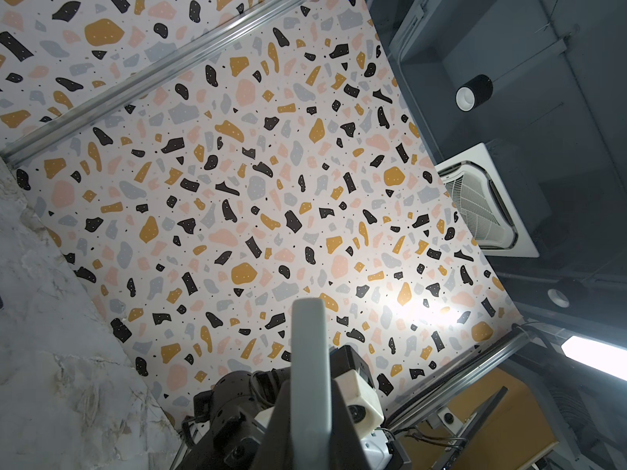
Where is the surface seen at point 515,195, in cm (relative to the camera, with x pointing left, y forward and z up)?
(-158.6, 213.4, 28.2)

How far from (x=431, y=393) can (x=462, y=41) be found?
10.096ft

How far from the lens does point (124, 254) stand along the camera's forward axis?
2.118ft

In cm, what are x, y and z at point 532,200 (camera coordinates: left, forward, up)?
(-174.7, 216.7, 25.2)

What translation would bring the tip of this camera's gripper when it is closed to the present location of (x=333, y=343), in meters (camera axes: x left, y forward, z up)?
(-0.058, 0.636, -0.231)

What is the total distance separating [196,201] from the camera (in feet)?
2.23

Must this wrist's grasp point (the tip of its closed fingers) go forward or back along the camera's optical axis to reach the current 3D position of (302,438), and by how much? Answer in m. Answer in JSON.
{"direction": "back", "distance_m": 0.027}

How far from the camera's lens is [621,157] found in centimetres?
202.7

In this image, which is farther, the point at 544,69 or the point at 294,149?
the point at 544,69

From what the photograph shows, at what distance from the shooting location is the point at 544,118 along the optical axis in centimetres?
231.4

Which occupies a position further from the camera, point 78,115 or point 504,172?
point 504,172

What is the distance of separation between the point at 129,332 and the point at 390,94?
92.1 centimetres

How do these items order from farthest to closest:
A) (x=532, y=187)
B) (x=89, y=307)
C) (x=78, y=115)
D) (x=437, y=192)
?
(x=532, y=187) > (x=437, y=192) > (x=78, y=115) > (x=89, y=307)

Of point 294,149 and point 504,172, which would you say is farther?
point 504,172

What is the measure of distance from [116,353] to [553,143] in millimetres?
3195

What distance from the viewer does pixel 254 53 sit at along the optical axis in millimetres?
700

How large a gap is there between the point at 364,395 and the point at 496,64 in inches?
125.42

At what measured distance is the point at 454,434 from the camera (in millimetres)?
665

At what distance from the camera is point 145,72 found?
0.63m

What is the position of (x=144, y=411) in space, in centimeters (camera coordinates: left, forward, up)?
(35.9, 53.3, -35.0)

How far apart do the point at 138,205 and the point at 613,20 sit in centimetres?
283.5

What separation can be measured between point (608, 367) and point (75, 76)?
123.0cm

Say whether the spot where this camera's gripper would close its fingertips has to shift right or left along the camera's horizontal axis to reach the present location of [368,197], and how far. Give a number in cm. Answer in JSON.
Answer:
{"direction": "right", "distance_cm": 16.2}

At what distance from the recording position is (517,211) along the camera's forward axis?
6.994 feet

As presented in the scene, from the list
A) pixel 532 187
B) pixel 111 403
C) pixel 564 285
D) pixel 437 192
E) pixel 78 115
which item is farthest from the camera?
pixel 532 187

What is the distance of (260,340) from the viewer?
27.43 inches

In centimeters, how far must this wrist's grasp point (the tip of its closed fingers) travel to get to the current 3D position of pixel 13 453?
48.0
